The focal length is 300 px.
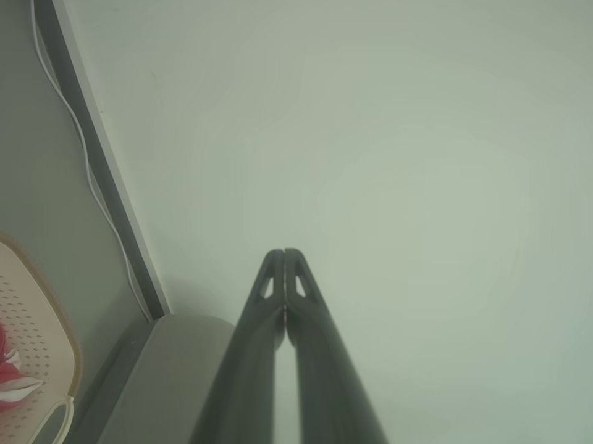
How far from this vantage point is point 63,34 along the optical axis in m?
0.588

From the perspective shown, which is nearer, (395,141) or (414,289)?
(395,141)

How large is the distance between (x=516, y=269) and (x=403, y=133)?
1.673 ft

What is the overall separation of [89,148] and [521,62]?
946mm

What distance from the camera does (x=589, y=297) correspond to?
841 millimetres

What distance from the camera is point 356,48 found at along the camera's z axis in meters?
0.598

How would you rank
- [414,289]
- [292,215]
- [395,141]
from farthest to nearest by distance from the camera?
[414,289]
[292,215]
[395,141]

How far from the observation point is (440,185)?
0.719m

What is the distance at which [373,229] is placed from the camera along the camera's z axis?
784mm

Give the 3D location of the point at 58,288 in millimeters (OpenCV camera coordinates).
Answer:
(-490, 137, 594)

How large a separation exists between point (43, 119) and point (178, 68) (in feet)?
0.962

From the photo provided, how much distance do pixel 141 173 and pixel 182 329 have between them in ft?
1.338

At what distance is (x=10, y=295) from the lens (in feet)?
1.296

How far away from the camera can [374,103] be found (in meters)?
0.644

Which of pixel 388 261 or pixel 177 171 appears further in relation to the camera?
pixel 388 261

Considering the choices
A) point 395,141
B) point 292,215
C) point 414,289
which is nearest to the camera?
point 395,141

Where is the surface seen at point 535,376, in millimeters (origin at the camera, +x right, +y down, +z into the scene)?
(837, 541, 1009)

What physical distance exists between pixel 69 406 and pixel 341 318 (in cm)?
70.9

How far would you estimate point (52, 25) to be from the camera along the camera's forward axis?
22.96 inches

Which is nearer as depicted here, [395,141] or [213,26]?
[213,26]

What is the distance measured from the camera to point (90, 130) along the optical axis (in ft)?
2.242

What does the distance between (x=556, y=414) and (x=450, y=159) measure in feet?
3.923

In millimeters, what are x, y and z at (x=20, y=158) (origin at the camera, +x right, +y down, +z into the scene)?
(-511, -120, 535)
